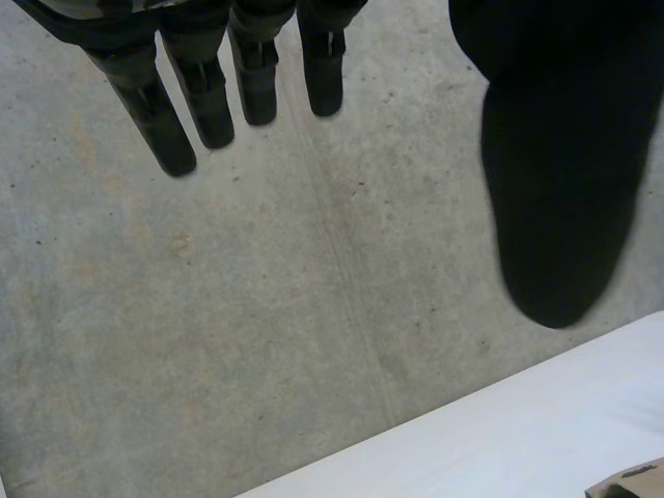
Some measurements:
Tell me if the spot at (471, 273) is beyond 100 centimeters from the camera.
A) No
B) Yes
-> A)
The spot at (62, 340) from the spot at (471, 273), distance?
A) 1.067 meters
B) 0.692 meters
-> B)
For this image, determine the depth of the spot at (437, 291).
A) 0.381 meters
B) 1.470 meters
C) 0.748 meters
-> C)
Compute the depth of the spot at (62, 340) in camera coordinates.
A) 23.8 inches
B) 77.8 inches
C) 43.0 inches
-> A)
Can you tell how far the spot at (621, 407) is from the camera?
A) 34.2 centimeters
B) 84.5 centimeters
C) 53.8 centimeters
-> C)
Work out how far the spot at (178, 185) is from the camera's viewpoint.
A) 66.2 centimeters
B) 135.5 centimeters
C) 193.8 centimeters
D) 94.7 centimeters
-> A)
